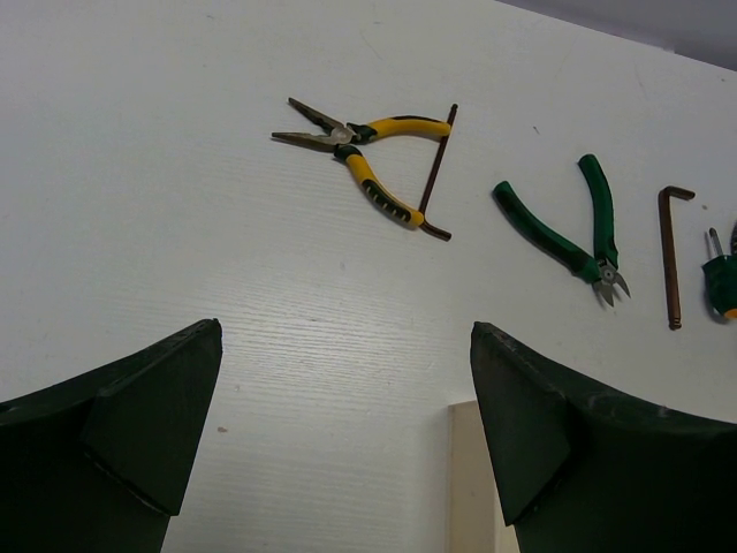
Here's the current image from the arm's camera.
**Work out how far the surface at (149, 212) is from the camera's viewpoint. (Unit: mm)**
I'd say 352 mm.

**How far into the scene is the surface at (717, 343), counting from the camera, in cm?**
The surface at (717, 343) sits about 43.0 cm away.

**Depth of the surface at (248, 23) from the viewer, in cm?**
The camera is 43.3 cm from the surface at (248, 23).

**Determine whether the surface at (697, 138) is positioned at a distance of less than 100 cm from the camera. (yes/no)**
Yes.

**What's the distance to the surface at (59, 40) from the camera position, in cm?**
Roughly 38.5 cm.

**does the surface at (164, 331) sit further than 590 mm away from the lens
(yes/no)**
No.

